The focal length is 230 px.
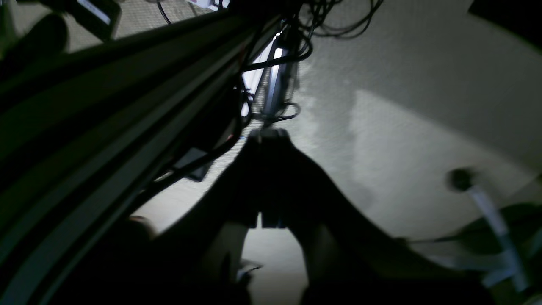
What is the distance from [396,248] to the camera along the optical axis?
55 mm

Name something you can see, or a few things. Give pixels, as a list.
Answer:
- chair caster (459, 178)
